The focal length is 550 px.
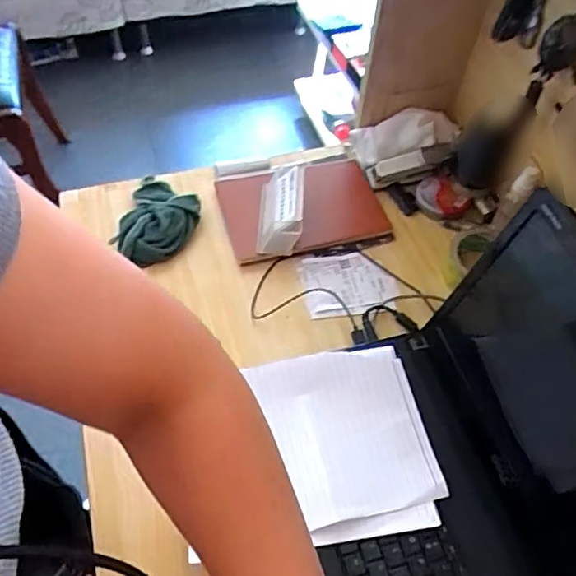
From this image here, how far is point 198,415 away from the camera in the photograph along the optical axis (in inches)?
12.24

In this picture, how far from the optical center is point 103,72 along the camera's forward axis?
7.853 ft

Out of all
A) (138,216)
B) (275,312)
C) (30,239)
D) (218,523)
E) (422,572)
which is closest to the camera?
(30,239)

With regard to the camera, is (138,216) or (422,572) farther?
(138,216)

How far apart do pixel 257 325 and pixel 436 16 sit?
1.394 feet

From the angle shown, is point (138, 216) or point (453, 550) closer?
point (453, 550)

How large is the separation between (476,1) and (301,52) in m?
1.409

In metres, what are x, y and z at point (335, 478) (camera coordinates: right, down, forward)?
(0.044, 0.177, 0.516)

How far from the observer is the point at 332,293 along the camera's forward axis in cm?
65.3

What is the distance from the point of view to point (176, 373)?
30.2cm

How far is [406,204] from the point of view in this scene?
75.4 cm

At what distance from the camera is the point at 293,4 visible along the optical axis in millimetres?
2200

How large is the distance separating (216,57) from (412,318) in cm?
173.2

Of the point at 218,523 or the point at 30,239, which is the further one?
the point at 218,523

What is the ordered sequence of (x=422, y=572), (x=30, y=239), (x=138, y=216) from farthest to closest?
(x=138, y=216) → (x=422, y=572) → (x=30, y=239)

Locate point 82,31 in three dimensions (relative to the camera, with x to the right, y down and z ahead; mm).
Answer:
(-844, -1054, 2277)

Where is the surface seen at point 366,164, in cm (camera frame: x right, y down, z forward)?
(10.9, -17.1, 76.9)

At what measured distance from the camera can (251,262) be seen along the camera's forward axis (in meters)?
0.689

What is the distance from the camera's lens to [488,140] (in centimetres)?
68.4

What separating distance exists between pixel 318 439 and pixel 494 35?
1.630 ft

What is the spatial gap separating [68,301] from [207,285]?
41.3cm

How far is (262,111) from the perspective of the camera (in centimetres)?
193.8

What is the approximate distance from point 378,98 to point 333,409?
0.431m
